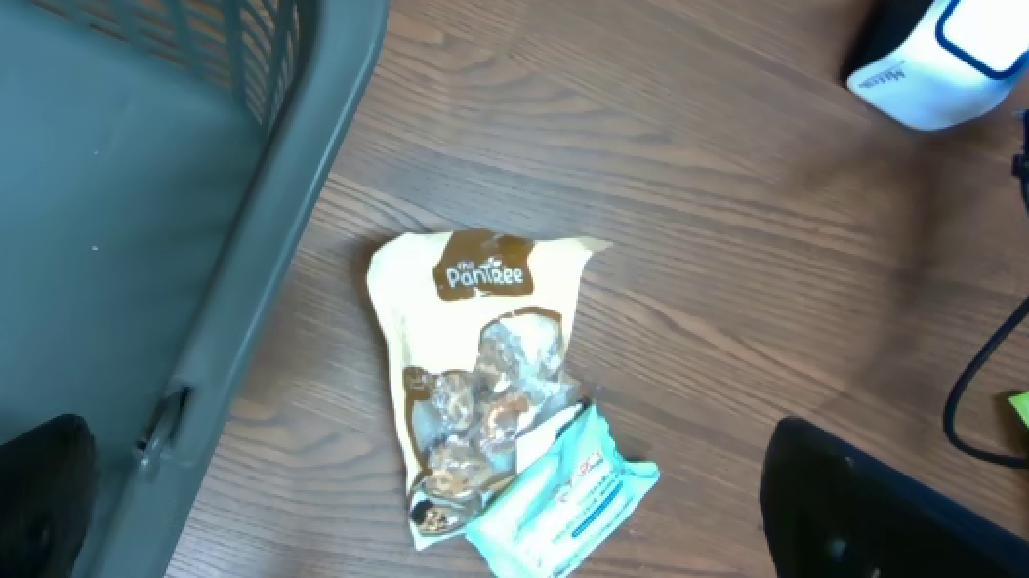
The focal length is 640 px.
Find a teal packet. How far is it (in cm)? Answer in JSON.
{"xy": [571, 498], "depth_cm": 41.2}
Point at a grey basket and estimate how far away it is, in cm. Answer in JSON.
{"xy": [86, 40], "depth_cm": 38.7}
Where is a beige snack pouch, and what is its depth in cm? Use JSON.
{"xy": [471, 288], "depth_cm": 40.1}
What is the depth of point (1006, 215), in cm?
52.1
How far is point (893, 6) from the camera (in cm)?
49.2
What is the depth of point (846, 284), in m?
0.493
